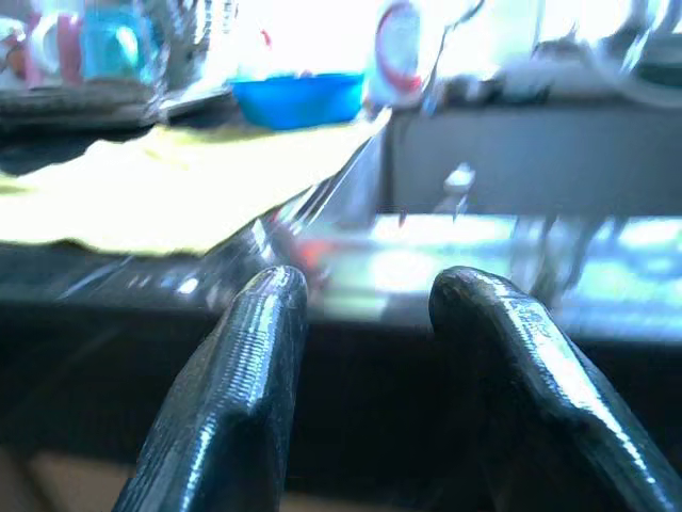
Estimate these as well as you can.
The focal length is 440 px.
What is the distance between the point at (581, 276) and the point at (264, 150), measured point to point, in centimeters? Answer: 30.4 cm
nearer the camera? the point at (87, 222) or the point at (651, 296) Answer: the point at (651, 296)
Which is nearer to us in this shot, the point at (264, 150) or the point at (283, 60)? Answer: the point at (264, 150)
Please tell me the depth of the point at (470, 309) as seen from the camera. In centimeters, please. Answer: 7.9 cm
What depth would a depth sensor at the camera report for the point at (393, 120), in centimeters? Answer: 53.5 cm
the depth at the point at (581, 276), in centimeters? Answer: 17.2 cm
